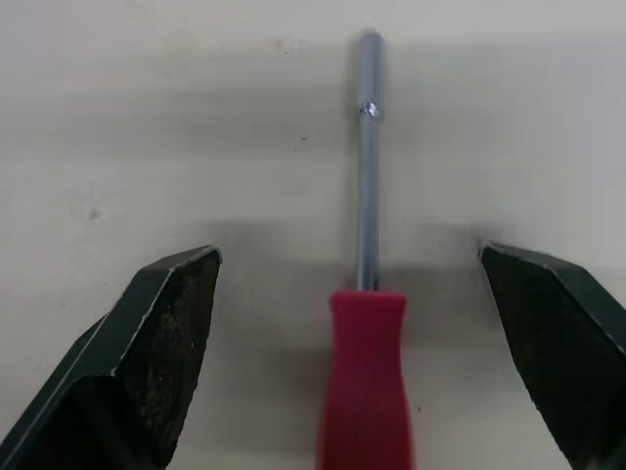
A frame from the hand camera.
Between the surface at 426,401 and the surface at 340,48, the object deeper in the scene is the surface at 340,48.
The camera depth at the surface at 437,220 is 110 mm.
By my estimate, the surface at 287,107 is 126 mm from the camera.
Relative to the camera, the surface at 285,144 sits at a depth of 121 mm.
The Euclidean distance from the surface at 426,401 to the surface at 500,222 measures 54 mm.
Along the camera's viewing axis, the surface at 500,222 is 109 mm out.
The segment joining the surface at 340,48 and the surface at 442,79 has a length of 37 mm.
